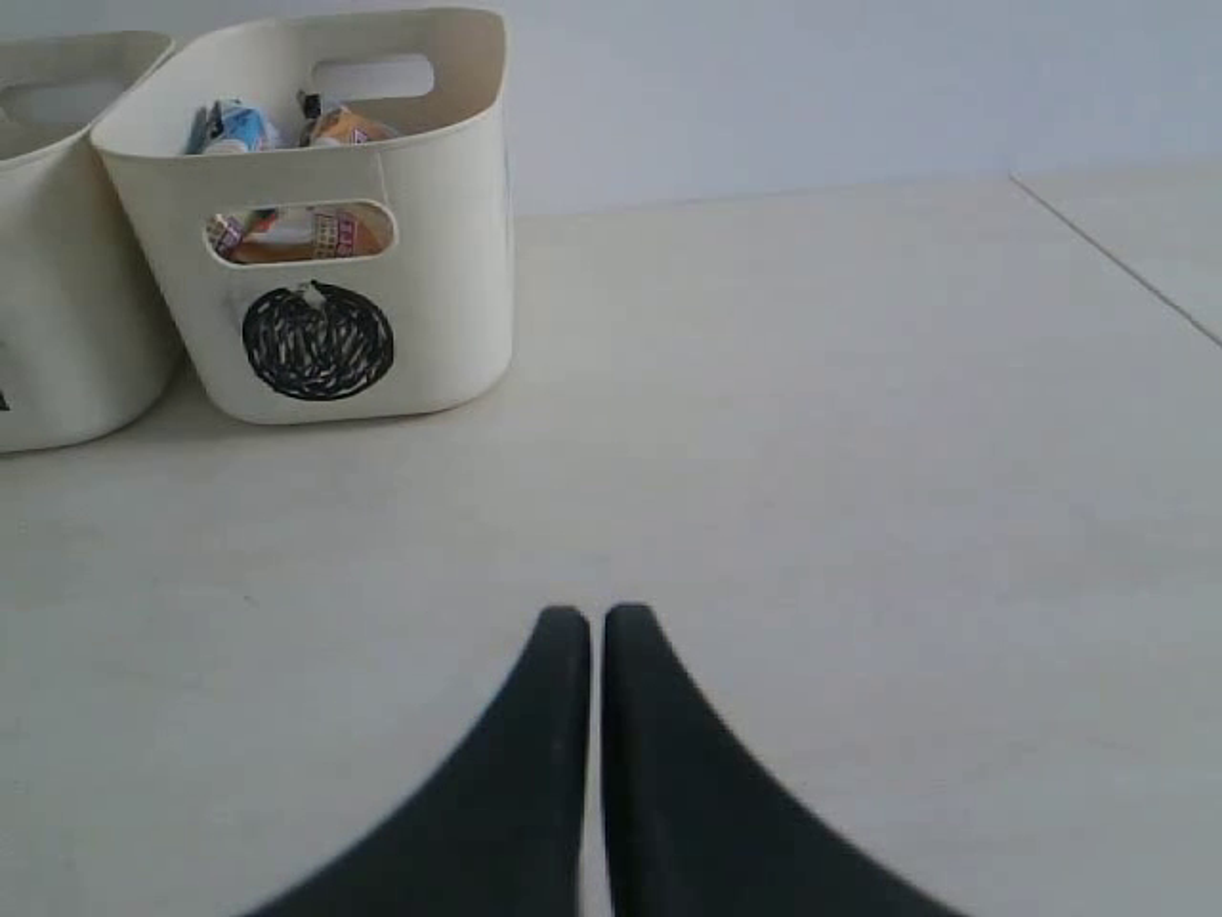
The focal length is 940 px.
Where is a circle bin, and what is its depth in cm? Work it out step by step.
Pixel: (401, 329)
Edges: (139, 231), (508, 206)
Size in pixels = sqrt((508 - 139)**2 + (231 - 206)**2) = 370 px
True size ~ 16.1 cm
Distance = focal length * true size / size in pixels = 940 * 16.1 / 370 = 40.9 cm
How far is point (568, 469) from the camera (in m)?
0.432
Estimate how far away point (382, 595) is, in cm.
37.2
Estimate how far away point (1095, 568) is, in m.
0.364
